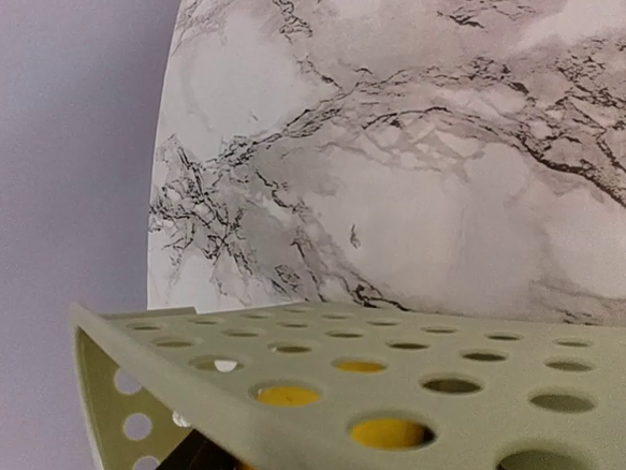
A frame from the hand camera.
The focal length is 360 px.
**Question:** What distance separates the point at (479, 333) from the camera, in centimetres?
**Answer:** 7.3

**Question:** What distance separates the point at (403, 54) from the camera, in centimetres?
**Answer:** 10.6

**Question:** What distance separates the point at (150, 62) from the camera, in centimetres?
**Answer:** 28.3

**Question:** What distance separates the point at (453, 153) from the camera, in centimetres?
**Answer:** 9.6

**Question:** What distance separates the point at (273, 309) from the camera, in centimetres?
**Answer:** 11.0

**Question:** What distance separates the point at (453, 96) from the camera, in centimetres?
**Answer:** 9.5

